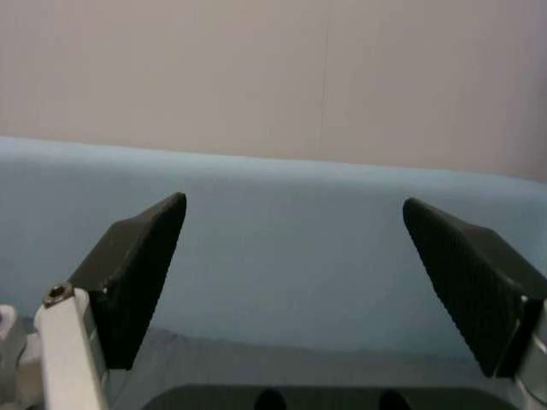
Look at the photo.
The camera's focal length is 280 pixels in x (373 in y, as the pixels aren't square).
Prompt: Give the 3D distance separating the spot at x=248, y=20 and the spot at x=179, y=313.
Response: 35.8 centimeters

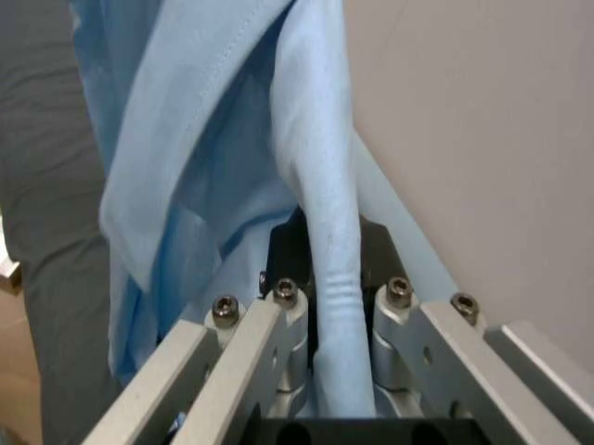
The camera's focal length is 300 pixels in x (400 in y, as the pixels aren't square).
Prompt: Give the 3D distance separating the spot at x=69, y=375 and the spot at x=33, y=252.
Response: 19.6 centimeters

